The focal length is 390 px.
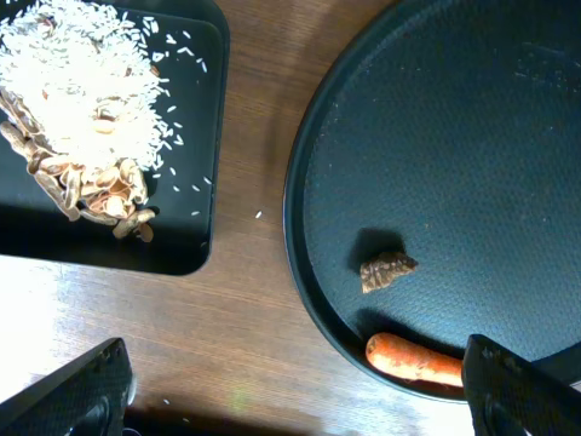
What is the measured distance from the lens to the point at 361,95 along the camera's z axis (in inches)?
11.30

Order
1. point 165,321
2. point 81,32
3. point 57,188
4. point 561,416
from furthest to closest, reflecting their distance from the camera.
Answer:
point 165,321
point 57,188
point 81,32
point 561,416

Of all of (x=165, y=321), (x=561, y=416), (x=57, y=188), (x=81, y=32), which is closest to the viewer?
(x=561, y=416)

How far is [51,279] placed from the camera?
0.332 meters

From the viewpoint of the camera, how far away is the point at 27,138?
0.291m

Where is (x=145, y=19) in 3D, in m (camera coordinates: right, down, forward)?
(-0.099, -0.136, 0.271)

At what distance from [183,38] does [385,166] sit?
0.174 m

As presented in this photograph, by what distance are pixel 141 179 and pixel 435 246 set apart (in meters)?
0.241

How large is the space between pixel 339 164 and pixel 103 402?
24.6 cm

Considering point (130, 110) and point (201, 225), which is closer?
point (130, 110)

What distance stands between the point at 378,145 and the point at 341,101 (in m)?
0.044

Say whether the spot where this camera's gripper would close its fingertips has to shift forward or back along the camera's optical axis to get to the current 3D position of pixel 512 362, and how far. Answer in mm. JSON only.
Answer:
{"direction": "back", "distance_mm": 20}

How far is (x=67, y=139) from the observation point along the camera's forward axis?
28.1 cm

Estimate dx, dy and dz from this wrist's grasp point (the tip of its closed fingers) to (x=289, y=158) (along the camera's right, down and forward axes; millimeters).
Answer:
(-2, -78, 197)

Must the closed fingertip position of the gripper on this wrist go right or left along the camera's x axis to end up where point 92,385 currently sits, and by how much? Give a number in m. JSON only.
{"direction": "left", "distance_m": 0.041}

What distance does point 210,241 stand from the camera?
0.308 meters

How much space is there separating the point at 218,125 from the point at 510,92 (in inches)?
8.62

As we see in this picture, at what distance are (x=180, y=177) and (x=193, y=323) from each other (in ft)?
0.431

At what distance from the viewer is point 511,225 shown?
12.61 inches

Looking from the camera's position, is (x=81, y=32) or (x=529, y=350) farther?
(x=529, y=350)

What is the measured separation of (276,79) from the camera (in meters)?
0.286

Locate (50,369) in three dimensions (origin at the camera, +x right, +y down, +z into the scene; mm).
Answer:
(-219, 139, 360)

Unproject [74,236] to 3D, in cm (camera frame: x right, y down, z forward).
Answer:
(-17.2, 1.5, 31.6)

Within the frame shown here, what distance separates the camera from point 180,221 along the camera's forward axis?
316 mm

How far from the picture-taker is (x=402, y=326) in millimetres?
349

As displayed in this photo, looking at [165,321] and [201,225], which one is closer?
[201,225]

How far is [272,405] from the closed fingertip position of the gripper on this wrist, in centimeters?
31.6
